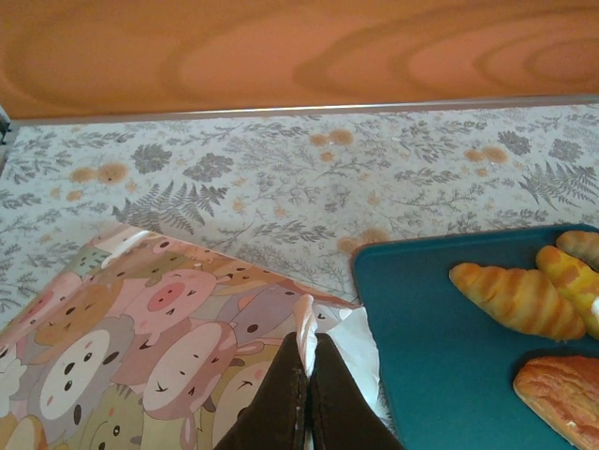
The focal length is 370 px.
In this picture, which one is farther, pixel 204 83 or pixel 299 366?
pixel 204 83

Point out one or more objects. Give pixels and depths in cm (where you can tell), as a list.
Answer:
- teal tray (422, 356): 40.1 cm
- paper bag (159, 328)

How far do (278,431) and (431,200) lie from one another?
1.741ft

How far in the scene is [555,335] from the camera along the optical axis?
403 mm

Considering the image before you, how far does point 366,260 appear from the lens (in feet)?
1.531

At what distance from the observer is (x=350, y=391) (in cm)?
6.3

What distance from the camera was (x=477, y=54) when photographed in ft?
2.133

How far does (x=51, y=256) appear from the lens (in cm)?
43.9

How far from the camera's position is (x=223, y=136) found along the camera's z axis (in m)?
0.585

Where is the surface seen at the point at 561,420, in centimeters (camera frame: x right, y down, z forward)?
(25.5, 19.2, 35.3)

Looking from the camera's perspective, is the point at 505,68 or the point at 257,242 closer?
the point at 257,242

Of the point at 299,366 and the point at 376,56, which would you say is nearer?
the point at 299,366

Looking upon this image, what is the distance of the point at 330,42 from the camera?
1.922 ft

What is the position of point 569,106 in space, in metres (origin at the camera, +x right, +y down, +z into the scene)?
(0.530, -0.231, 0.710)

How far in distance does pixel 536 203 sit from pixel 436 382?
0.337m

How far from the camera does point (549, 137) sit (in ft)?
2.126

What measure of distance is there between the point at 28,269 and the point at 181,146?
260 millimetres

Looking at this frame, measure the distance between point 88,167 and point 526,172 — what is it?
0.678 m
